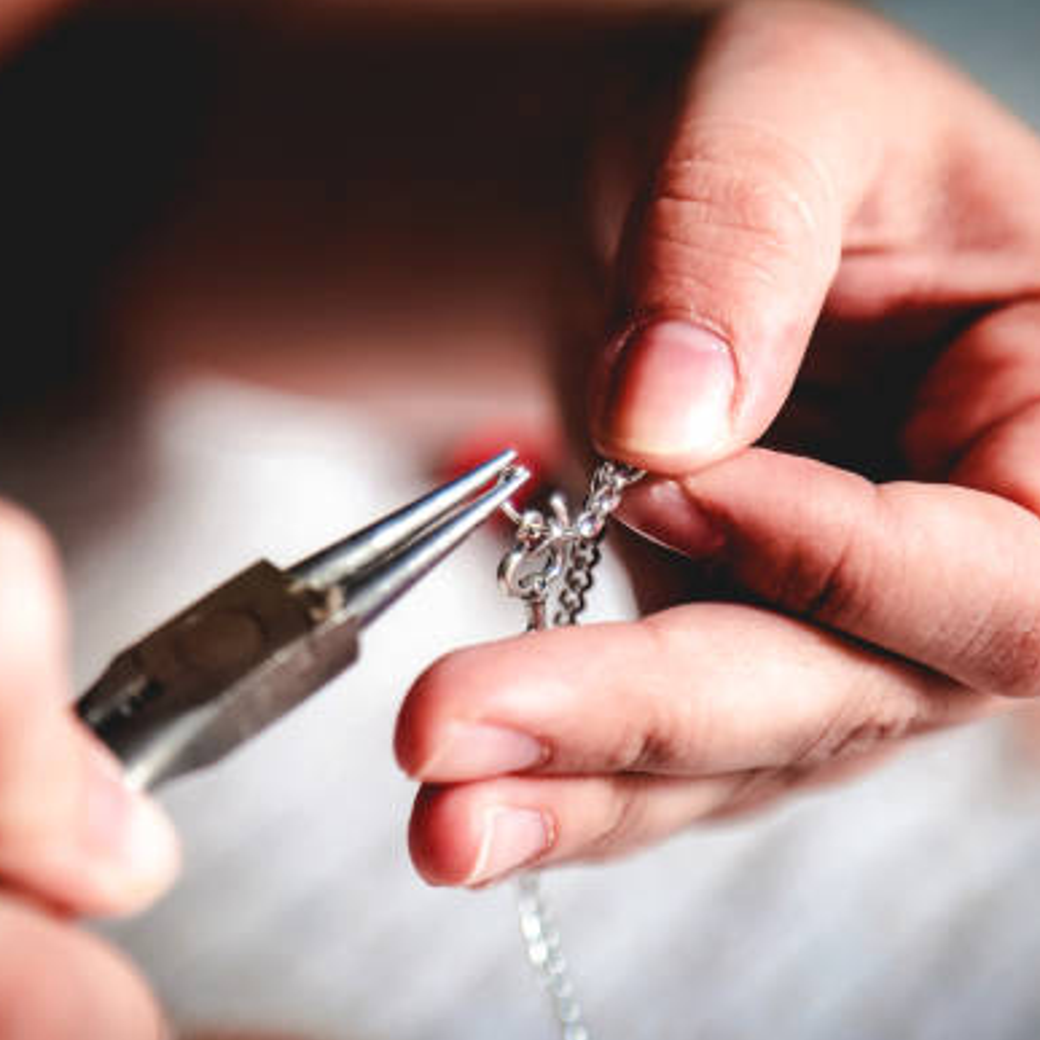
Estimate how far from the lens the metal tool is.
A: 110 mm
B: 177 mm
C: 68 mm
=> B
